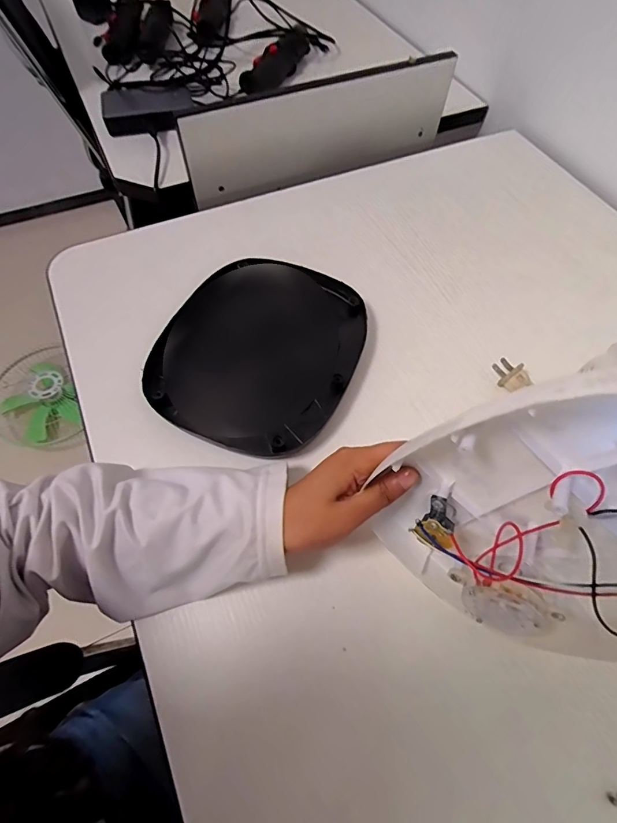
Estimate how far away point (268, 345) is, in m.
0.41
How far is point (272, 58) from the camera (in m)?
0.69
